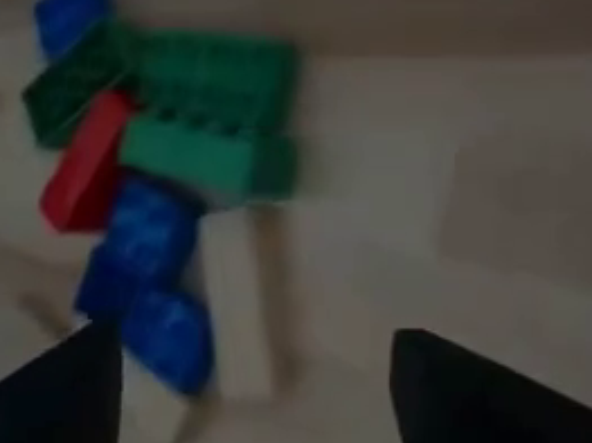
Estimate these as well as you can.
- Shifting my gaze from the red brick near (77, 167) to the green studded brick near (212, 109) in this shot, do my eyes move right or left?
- Right
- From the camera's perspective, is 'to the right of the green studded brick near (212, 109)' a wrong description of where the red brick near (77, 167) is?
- Yes
